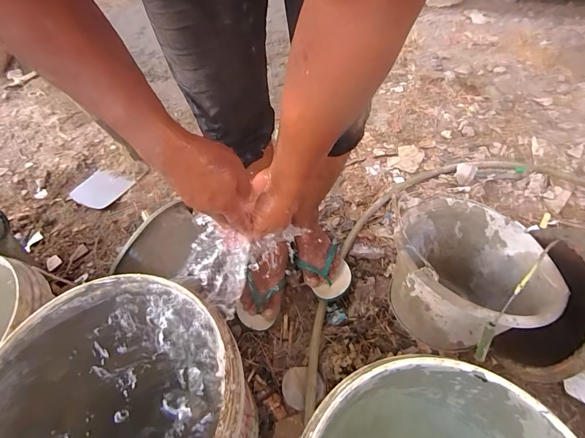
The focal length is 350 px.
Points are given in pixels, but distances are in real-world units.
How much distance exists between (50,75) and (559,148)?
130.7 cm

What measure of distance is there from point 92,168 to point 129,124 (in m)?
0.985

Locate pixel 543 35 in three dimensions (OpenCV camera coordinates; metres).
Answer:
(1.007, -0.737, 1.419)

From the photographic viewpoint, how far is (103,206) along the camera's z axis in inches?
42.14

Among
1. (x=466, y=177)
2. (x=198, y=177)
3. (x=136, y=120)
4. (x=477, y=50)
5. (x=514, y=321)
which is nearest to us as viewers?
(x=136, y=120)

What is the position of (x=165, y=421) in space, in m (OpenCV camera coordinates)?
(-0.152, 0.243, 0.416)

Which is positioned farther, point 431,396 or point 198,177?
point 431,396

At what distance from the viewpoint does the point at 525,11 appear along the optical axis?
62.05 inches

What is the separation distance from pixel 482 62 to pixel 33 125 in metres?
1.757

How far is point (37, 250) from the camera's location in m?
0.967

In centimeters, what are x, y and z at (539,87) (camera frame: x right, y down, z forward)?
(89.5, -47.9, 128.3)

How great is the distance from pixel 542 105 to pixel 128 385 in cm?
145.3

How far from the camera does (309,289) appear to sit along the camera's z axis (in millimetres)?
860

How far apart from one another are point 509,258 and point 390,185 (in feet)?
1.317

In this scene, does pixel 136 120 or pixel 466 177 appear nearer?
pixel 136 120

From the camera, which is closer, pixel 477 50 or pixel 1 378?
pixel 1 378

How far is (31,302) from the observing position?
20.25 inches

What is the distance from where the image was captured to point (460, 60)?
1.391 metres

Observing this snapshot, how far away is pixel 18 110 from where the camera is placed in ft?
4.542

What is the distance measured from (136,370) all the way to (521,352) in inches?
30.39

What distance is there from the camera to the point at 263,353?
773 millimetres

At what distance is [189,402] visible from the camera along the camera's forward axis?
16.68 inches

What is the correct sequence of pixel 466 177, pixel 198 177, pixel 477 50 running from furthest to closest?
pixel 477 50
pixel 466 177
pixel 198 177
